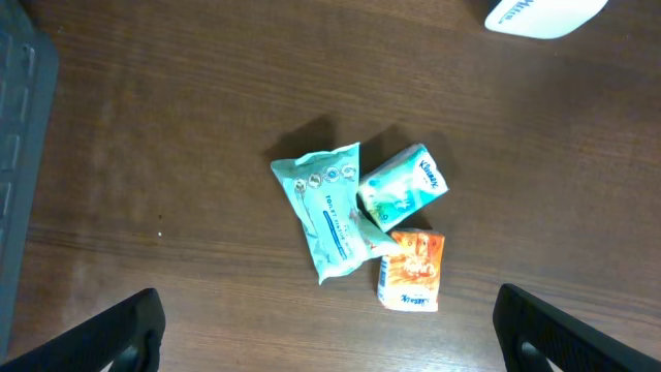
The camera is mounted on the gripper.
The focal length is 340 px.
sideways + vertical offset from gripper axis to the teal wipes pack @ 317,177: left 1.2 centimeters; down 5.0 centimeters
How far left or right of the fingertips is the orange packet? right 7.3 centimeters
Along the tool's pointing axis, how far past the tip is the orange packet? 17.2 centimeters
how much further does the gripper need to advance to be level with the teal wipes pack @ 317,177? 19.7 centimeters
